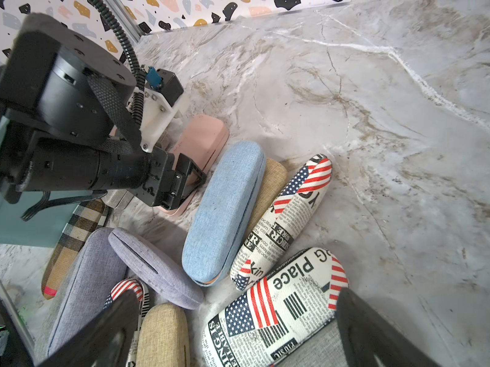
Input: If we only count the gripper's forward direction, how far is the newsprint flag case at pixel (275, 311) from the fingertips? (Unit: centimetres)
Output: 6.1 centimetres
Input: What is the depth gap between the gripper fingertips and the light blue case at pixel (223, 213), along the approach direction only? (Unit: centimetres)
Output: 11.7 centimetres
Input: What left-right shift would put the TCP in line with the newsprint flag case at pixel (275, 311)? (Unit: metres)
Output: 0.036 metres right
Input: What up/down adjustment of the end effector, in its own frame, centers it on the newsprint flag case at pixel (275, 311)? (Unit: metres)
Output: 0.100 metres down
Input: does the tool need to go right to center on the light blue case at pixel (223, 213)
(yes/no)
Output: no
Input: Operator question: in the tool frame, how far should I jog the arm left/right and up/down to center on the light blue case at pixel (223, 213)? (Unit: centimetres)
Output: 1.5 centimetres left / 3.5 centimetres down
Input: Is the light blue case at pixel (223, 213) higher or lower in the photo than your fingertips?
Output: higher
